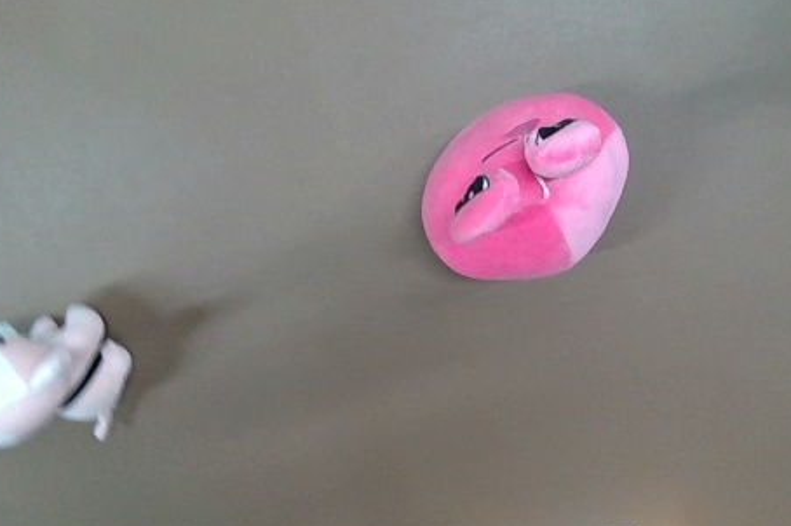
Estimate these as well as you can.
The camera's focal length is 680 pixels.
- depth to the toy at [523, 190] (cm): 51
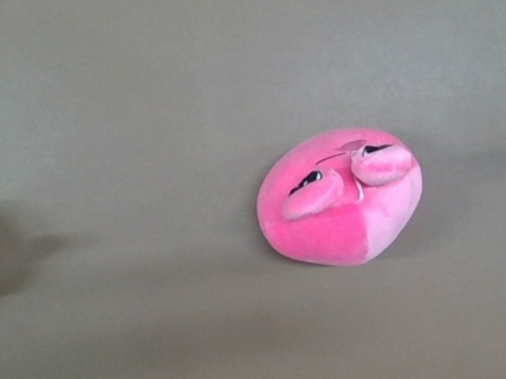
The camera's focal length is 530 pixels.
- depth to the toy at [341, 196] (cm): 51
